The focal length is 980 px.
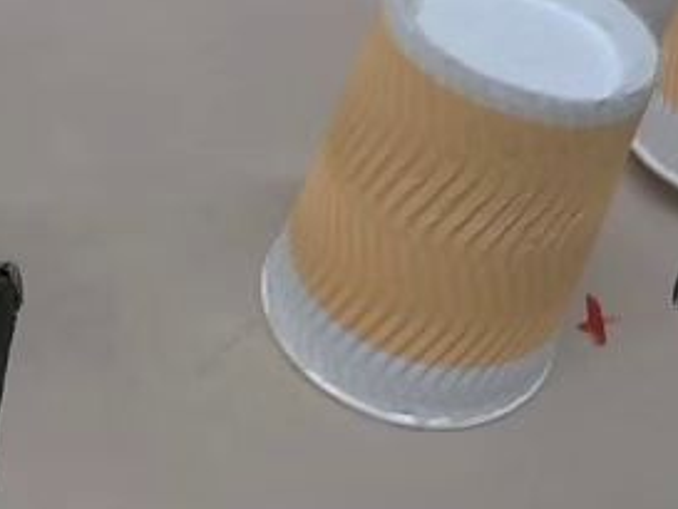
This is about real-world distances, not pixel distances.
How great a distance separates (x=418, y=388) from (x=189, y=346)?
2.06 inches

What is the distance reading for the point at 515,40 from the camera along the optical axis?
18.7cm

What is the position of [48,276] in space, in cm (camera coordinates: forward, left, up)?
(22.8, 6.8, -0.5)

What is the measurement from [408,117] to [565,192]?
34 millimetres

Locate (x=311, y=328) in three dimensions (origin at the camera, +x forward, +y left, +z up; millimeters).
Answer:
(219, 6, -16)

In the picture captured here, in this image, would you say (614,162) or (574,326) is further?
(574,326)

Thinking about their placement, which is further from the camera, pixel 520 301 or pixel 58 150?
pixel 58 150

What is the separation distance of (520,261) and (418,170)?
30 mm

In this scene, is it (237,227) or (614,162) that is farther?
(237,227)

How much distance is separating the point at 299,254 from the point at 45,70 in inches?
4.27

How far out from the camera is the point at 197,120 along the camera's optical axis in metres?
0.276

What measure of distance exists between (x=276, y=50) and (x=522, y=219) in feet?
0.465

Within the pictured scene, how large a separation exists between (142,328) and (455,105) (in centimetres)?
9.2

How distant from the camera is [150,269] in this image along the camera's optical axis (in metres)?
0.237

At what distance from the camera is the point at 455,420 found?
0.733 feet

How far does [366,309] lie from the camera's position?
0.205 metres

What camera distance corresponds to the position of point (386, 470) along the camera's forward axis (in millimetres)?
213

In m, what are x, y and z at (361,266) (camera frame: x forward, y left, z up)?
(0.200, -0.004, -0.002)

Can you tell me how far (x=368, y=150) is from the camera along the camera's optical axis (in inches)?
7.43

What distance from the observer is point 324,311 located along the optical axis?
21.3cm

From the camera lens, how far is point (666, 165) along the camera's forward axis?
30.0cm
